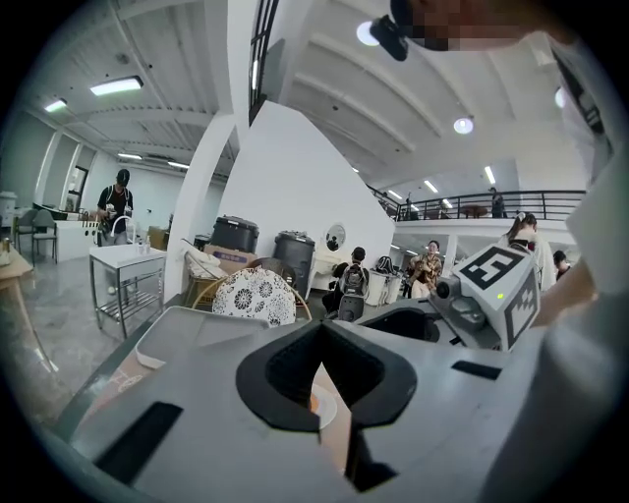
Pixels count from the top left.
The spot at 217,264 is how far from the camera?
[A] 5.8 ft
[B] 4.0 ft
[B]
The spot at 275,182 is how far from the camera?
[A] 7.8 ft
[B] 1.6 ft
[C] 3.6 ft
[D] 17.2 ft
[A]
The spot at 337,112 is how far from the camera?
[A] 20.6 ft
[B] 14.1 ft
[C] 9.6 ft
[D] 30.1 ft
[B]
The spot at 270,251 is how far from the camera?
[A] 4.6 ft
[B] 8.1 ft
[B]
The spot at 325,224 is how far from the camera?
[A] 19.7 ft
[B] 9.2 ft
[B]
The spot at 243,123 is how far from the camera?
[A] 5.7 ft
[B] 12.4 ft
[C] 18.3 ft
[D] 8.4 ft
[A]
